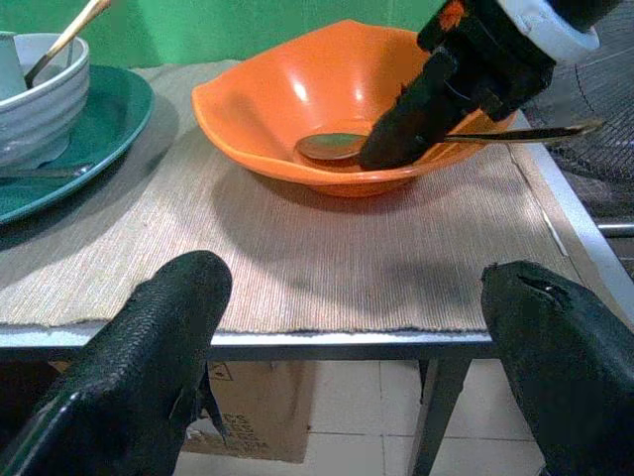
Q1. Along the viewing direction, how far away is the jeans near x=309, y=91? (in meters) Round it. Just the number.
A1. Not in frame

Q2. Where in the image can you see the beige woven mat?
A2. x=327, y=258

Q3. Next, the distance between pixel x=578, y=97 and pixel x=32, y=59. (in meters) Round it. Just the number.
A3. 0.61

